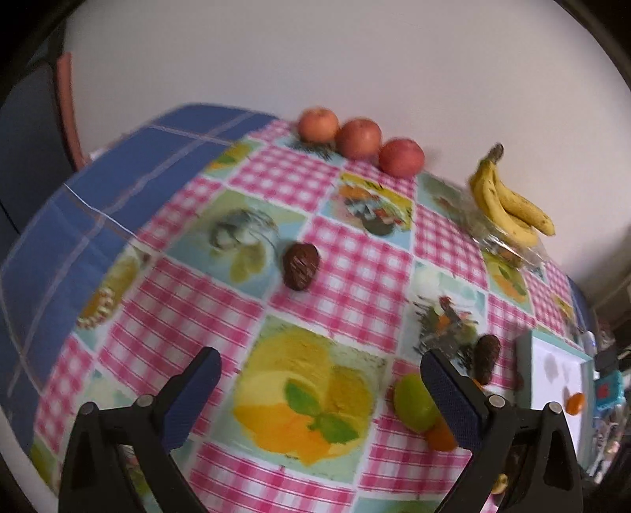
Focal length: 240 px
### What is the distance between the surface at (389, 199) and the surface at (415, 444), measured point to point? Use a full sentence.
The real-world distance between the surface at (389, 199) and the surface at (415, 444) is approximately 299 millimeters.

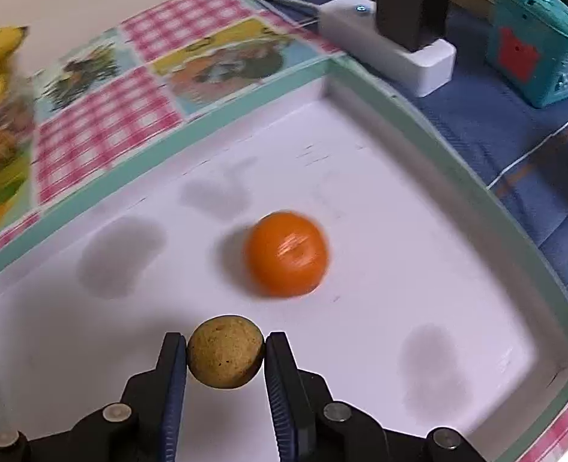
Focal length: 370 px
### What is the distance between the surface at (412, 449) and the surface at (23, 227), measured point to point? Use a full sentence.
The real-world distance between the surface at (412, 449) and the surface at (23, 227) is approximately 264 millimeters.

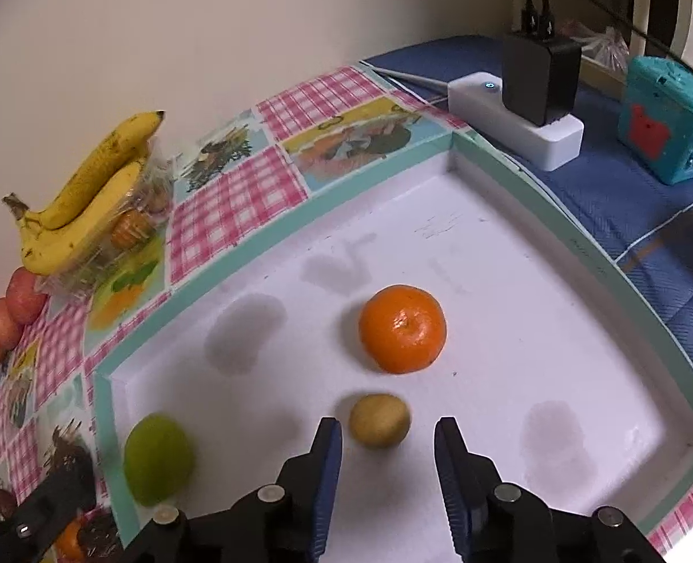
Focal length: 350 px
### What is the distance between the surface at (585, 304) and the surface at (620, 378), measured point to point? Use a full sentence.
The real-world distance between the surface at (585, 304) and the surface at (620, 378) is approximately 43 millimeters.

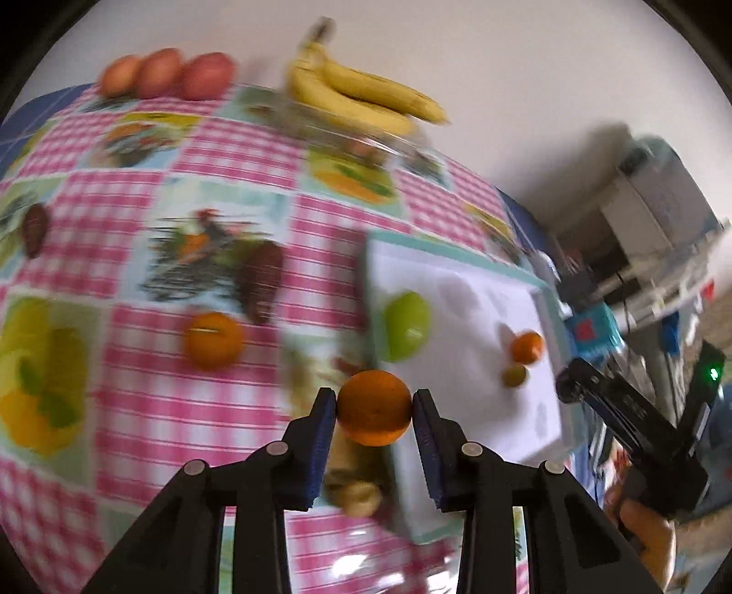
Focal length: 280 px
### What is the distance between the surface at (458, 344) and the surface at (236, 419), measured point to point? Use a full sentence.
The real-world distance between the surface at (458, 344) and the surface at (236, 419) is approximately 192 millimeters.

